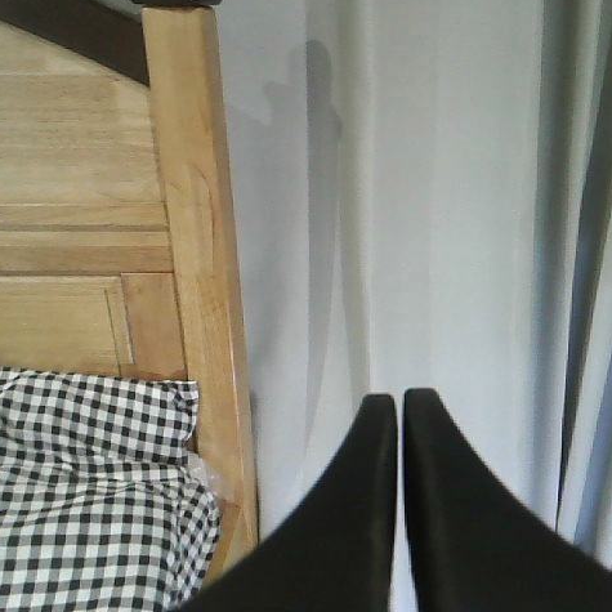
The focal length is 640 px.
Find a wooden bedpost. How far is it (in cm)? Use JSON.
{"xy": [181, 35], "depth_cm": 64.9}
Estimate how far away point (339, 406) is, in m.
0.91
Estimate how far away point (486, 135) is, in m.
0.82
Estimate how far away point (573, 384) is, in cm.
105.0
